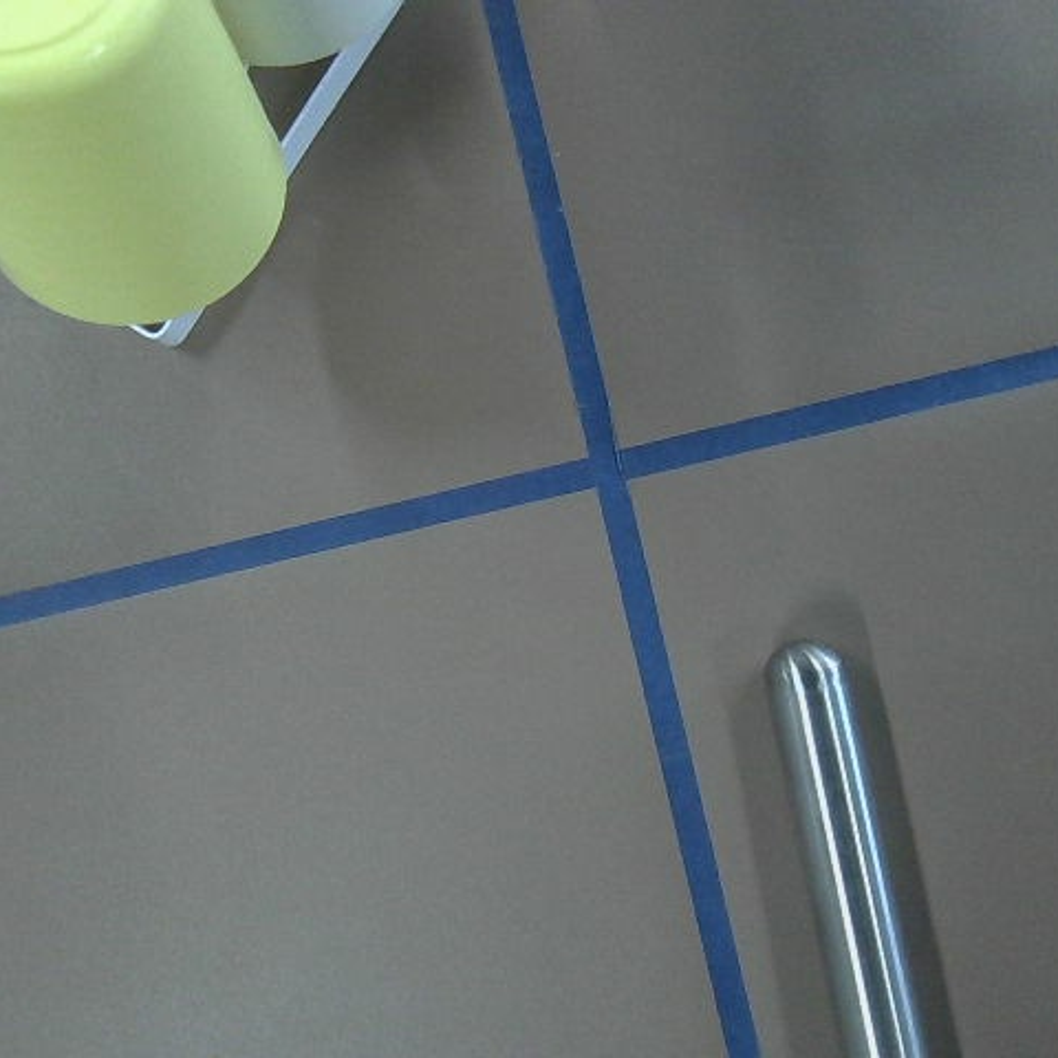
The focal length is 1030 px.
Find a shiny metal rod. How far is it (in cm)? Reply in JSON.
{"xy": [816, 710], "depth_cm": 31.0}
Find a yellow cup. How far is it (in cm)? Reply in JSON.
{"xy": [95, 131], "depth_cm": 19.0}
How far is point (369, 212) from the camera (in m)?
0.33
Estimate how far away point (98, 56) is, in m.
0.18
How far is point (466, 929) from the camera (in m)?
0.33
